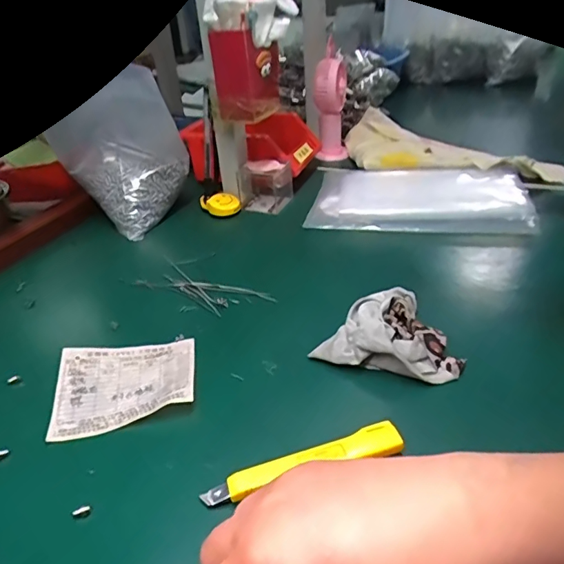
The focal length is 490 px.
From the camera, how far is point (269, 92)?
23.65 inches

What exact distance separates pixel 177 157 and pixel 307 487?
0.523 m

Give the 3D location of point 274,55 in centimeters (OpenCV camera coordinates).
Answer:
(-1.0, -27.2, 58.9)

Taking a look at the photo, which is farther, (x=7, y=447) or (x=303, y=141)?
(x=303, y=141)

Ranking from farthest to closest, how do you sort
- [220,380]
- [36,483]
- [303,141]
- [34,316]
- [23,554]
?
[303,141] → [34,316] → [220,380] → [36,483] → [23,554]

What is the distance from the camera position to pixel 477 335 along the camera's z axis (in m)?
0.574

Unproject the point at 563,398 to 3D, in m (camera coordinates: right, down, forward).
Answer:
(0.314, 0.130, 0.548)

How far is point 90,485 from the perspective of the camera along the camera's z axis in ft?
1.050

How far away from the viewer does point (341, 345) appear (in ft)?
1.276

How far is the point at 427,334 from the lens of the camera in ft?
1.257

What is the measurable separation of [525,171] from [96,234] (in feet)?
1.895

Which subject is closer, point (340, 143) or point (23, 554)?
point (23, 554)

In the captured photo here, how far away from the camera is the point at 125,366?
413 mm

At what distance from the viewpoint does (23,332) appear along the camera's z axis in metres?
0.472

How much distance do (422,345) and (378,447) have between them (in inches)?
3.72

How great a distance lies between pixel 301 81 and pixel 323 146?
17.8 cm

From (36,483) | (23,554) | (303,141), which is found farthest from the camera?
(303,141)

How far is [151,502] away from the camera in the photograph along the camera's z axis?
1.006 ft

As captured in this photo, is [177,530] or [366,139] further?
[366,139]

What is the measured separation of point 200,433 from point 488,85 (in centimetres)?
132.2

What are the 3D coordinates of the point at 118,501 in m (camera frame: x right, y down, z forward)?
(-0.103, 0.138, 0.309)

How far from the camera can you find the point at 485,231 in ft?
1.823

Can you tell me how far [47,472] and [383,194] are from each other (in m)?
0.482
